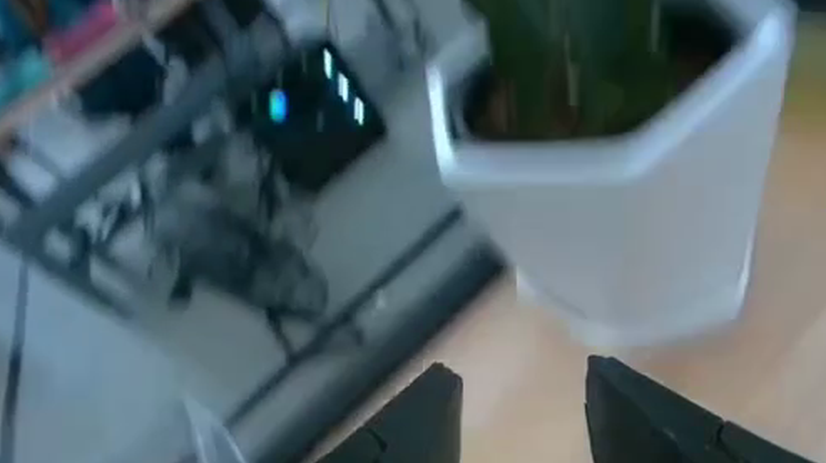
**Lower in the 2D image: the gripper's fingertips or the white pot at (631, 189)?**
The gripper's fingertips

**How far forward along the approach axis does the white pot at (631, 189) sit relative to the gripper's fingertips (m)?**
About 0.078 metres

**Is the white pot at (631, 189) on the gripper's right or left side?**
Right

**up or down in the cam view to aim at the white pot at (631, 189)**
Up

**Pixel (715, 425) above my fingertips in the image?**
No

